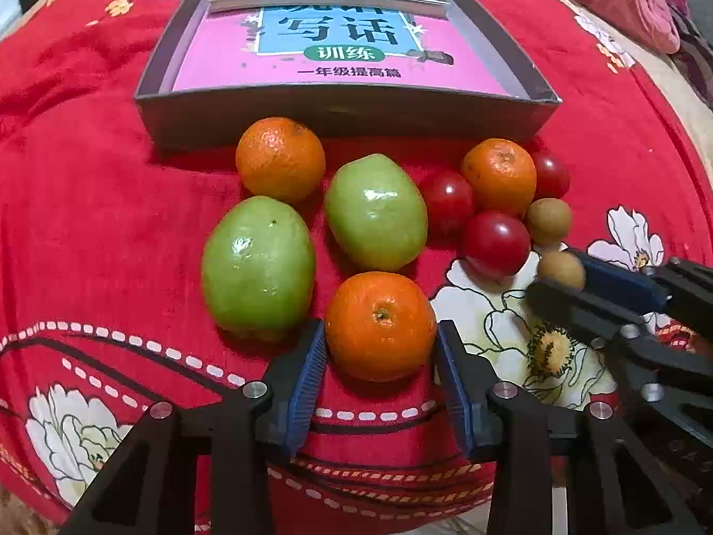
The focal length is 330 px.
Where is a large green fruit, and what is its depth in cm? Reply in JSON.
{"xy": [374, 207], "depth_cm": 11.9}
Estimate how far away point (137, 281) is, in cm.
10.4
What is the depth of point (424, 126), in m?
0.159
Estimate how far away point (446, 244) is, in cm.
15.1
